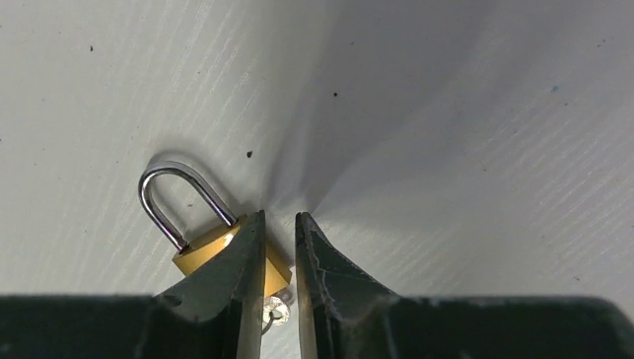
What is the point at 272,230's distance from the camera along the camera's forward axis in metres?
0.161

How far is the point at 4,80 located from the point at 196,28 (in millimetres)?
83

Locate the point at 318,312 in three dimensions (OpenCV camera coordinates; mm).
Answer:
(0, 21, 68)

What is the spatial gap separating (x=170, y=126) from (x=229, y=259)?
70mm

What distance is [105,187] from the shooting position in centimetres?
16.5

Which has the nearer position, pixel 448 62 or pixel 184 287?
pixel 184 287

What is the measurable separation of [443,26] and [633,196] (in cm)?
7.7

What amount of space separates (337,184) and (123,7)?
9.0 cm

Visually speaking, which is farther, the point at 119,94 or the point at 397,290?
the point at 397,290

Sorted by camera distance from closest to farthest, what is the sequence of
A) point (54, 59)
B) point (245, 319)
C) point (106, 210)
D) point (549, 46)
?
point (245, 319)
point (549, 46)
point (54, 59)
point (106, 210)

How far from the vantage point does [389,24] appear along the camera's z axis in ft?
0.395

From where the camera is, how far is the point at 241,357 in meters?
0.071

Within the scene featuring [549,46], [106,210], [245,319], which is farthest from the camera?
[106,210]

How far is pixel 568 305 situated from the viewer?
3.6cm

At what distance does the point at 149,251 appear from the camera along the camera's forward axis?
0.583 feet

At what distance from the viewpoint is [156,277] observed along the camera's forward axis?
0.604ft

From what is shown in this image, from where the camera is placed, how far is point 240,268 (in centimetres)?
9.2

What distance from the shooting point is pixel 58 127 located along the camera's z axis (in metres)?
0.155

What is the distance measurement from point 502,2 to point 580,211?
0.227 feet

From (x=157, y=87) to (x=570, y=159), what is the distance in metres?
0.131

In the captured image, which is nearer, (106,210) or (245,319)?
(245,319)

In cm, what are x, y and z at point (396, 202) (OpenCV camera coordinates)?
(2.7, 0.8, 14.7)

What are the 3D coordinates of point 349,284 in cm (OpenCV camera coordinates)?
(0.6, 2.1, 8.5)
